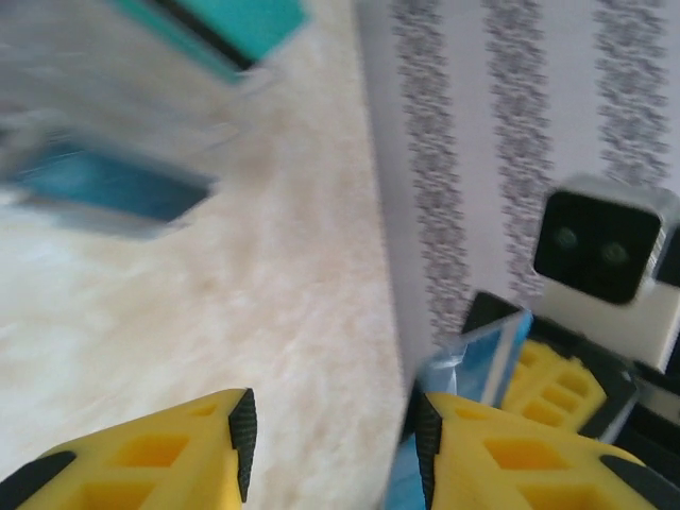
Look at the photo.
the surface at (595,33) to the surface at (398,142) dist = 0.297 m
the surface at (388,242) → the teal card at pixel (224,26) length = 0.565 m
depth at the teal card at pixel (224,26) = 0.180 m
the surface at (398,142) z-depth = 0.684 m
